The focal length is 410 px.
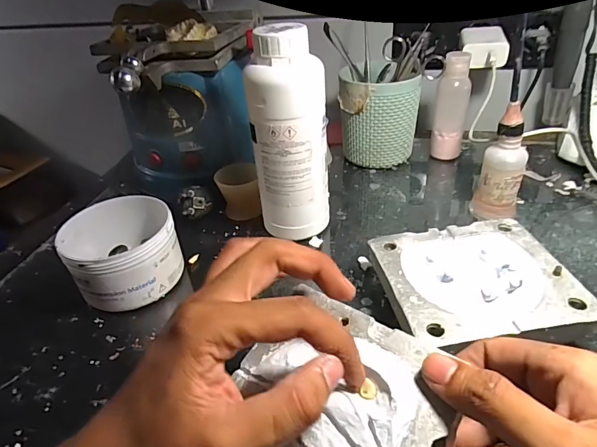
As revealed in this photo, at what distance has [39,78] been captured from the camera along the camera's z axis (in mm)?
824

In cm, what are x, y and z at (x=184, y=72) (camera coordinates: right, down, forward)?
(-11.3, -15.1, 41.1)

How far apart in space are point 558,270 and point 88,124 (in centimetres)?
93.4

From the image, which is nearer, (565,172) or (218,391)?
(218,391)

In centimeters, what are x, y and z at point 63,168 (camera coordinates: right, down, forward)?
(-51.1, -12.0, 89.5)

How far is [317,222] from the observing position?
404 mm

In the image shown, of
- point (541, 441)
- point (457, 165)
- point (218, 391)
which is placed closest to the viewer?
point (541, 441)

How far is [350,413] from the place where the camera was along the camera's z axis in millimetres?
196

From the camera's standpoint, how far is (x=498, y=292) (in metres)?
0.285

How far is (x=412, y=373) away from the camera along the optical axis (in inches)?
8.00

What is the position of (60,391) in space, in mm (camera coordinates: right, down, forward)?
(-169, 119, 292)

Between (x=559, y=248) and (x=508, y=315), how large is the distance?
15.5cm

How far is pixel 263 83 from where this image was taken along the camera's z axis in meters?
0.323

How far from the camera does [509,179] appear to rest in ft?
1.264

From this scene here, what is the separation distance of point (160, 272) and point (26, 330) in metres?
0.119

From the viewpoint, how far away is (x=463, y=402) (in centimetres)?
17.7

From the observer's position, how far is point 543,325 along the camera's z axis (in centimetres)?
25.9

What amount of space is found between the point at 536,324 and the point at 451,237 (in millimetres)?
97

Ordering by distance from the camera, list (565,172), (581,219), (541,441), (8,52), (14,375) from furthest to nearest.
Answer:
(8,52) > (565,172) > (581,219) > (14,375) > (541,441)

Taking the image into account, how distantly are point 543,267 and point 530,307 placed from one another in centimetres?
4.5

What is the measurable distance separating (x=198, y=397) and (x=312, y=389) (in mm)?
47

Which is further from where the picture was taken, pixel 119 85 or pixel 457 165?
pixel 457 165

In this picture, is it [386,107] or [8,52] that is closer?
[386,107]
